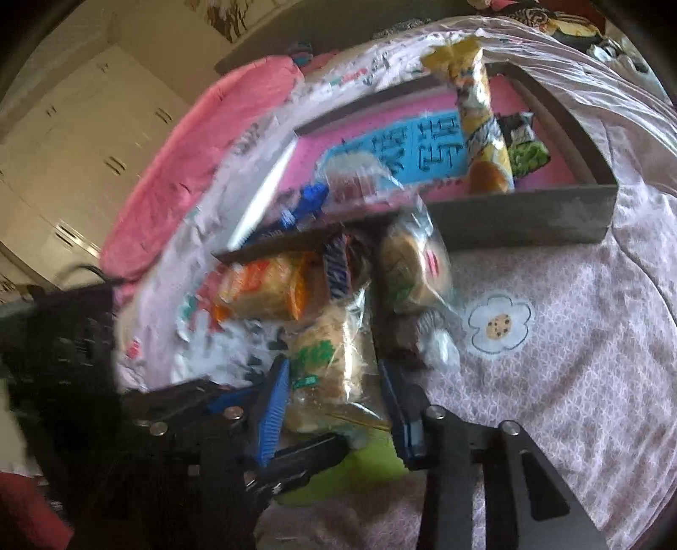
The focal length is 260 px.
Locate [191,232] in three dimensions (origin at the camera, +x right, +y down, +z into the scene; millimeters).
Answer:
(-251, -110, 394)

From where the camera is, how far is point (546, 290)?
9.5 centimetres

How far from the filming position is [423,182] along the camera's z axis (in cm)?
16.0

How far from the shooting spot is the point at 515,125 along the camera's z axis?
0.328 ft

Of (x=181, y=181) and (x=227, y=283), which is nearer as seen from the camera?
(x=227, y=283)

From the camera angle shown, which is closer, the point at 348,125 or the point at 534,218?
the point at 534,218

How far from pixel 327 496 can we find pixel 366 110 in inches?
14.63

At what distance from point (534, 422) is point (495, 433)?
0.084 feet

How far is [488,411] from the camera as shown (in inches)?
3.44

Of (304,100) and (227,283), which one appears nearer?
(227,283)

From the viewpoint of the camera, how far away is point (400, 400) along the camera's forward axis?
8.6 centimetres

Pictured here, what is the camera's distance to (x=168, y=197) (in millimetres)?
593

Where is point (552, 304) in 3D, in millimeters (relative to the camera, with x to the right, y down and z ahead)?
(102, 4, 91)

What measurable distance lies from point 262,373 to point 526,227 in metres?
0.181

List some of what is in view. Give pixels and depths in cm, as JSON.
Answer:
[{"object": "small brown cake", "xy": [418, 339], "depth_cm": 10.2}, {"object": "green label", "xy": [306, 381], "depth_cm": 10.6}]

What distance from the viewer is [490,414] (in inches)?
3.38

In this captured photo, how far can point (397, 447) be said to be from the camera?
7.2 cm

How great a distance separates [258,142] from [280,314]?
1.598 ft
